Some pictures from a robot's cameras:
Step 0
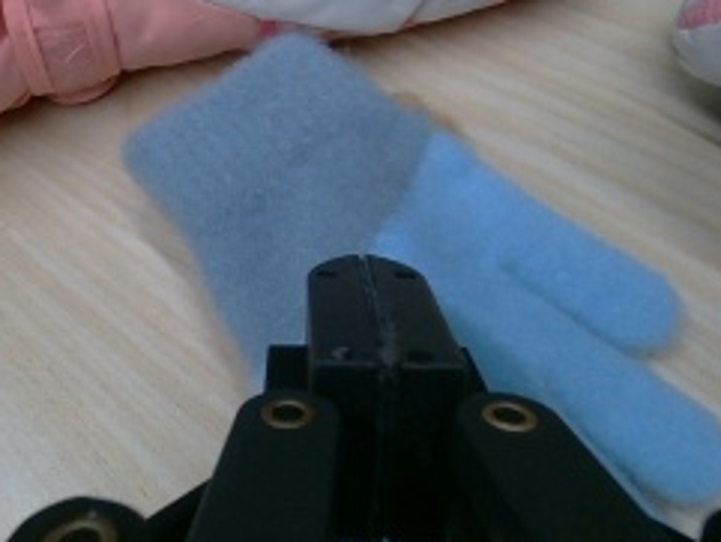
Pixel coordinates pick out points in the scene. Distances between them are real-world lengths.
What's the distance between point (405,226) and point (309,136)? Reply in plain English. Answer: Roughly 2.8 cm.
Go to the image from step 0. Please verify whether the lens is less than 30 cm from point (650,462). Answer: Yes
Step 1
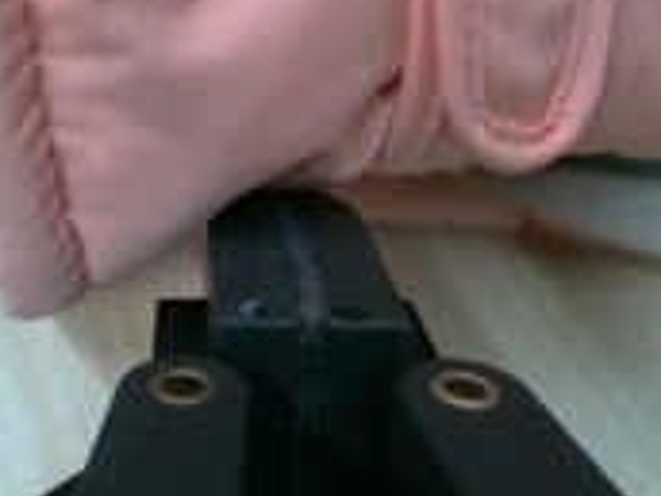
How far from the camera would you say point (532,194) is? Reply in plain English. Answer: Estimated at 16.1 cm.
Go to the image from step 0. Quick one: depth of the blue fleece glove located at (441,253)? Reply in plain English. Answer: 13.9 cm or so.
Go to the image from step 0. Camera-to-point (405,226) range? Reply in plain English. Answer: Depth: 14.1 cm.
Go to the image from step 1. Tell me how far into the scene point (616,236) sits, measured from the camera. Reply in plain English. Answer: 16.1 cm or so.
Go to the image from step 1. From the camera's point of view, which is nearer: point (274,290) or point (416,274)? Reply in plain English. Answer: That's point (274,290).
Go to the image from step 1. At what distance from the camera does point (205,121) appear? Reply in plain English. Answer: 8.6 cm from the camera.
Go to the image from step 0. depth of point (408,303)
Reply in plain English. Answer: I'd say 8.8 cm.
